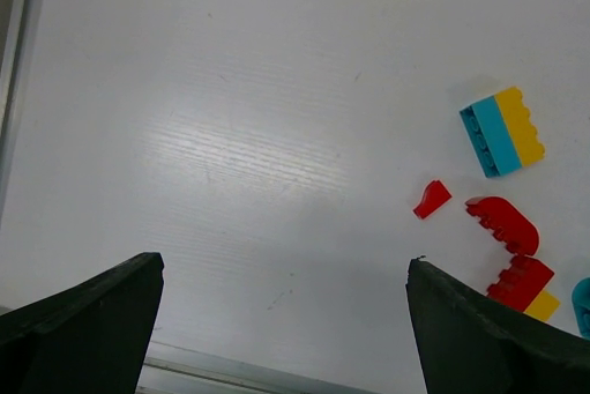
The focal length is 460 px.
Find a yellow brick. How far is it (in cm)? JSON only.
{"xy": [524, 134], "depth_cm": 36.4}
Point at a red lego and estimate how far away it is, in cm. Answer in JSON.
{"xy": [512, 229], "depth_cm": 36.9}
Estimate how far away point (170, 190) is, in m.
0.406
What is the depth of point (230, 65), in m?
0.399
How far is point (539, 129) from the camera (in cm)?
39.3
